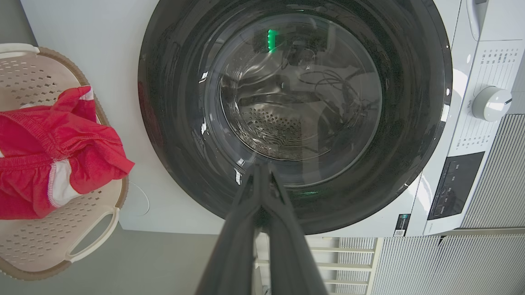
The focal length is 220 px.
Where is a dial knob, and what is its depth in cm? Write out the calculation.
Pixel: (492, 102)
Edges: (475, 98), (508, 109)
Apparent size = √((508 - 475)² + (109 - 98)²) = 35 px
True size ≈ 4.9 cm
Distance from the camera = focal length × true size / apparent size = 220 × 4.9 / 35 = 30.8 cm
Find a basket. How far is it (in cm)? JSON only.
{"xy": [24, 74], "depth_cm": 28.3}
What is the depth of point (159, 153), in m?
0.369
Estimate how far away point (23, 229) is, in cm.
31.3
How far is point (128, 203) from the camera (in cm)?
48.7
